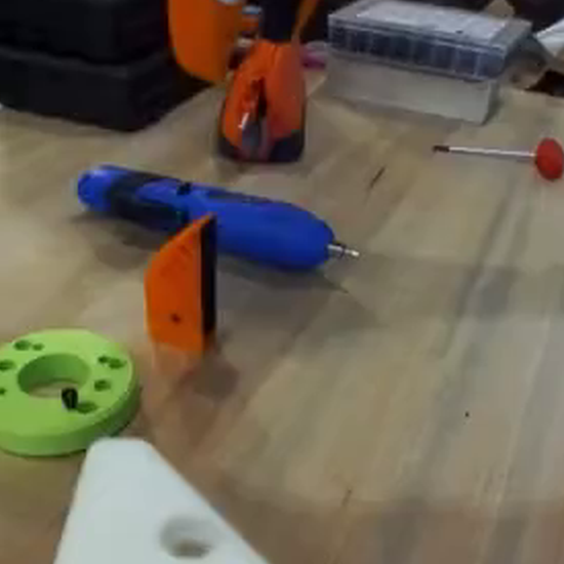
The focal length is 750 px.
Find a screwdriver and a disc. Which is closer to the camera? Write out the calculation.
Screwdriver: pixel (271, 230), depth ≈ 51.8 cm
Disc: pixel (56, 421), depth ≈ 37.8 cm
Compare the depths: 37.8 < 51.8
Answer: disc
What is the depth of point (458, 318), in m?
0.508
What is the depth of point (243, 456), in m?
0.394
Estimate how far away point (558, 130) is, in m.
0.811
